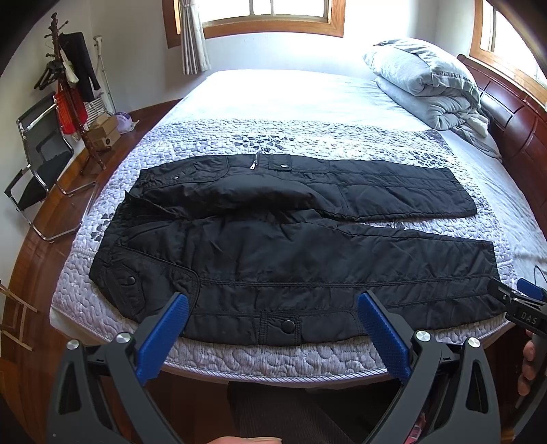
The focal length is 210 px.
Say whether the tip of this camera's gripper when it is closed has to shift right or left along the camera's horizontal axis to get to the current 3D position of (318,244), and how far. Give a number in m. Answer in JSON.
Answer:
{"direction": "right", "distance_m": 0.073}

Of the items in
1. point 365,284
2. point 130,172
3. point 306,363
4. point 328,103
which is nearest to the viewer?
point 306,363

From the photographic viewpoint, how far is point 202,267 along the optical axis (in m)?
0.30

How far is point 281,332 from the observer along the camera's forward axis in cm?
24.7

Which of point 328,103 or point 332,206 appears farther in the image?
point 328,103

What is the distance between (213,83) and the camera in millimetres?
973

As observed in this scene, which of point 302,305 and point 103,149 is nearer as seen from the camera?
point 302,305

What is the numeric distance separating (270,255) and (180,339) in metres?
0.19

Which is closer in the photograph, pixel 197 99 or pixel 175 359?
pixel 175 359

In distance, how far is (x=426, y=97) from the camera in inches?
25.59

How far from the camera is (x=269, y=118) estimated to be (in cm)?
64.8

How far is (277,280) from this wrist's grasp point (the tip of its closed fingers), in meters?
0.16

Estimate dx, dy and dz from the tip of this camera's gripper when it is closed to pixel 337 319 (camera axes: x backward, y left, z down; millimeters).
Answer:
(-125, -89, 87)

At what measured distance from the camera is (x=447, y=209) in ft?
1.23

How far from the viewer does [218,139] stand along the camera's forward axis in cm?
55.9

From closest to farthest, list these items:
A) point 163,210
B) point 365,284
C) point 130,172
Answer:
point 365,284
point 163,210
point 130,172

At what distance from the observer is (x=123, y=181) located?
18.04 inches

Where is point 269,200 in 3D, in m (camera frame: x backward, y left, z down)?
(-0.363, 0.006, -0.052)

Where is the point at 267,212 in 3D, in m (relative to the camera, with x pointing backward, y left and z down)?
(-0.362, 0.009, -0.030)

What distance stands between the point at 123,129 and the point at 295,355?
8.049 feet

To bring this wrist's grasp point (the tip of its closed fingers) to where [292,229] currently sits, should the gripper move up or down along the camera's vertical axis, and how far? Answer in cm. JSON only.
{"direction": "up", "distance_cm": 3.7}

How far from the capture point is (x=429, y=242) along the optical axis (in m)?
0.32

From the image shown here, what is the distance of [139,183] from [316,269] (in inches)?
17.48

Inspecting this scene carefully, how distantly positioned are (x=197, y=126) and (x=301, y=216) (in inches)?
20.96

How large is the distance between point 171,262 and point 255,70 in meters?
1.48

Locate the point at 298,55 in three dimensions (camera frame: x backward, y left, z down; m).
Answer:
(-1.376, -0.241, -1.591)

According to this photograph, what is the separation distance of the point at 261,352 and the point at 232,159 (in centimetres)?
41.9
